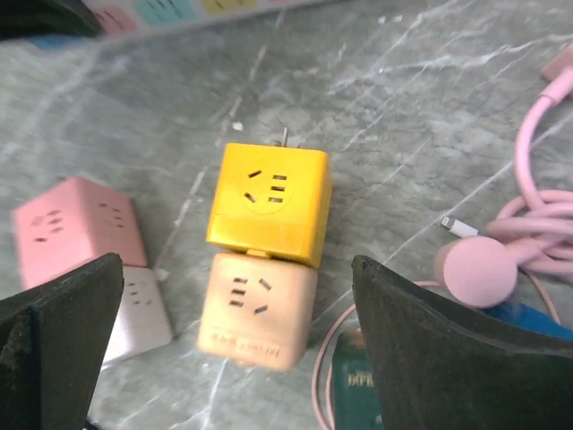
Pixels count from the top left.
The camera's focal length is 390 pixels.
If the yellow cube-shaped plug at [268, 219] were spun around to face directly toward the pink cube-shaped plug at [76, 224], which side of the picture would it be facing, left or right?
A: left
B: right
A
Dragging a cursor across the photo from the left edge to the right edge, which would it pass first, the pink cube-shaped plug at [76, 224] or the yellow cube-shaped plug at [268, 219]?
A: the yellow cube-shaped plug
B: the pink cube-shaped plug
B
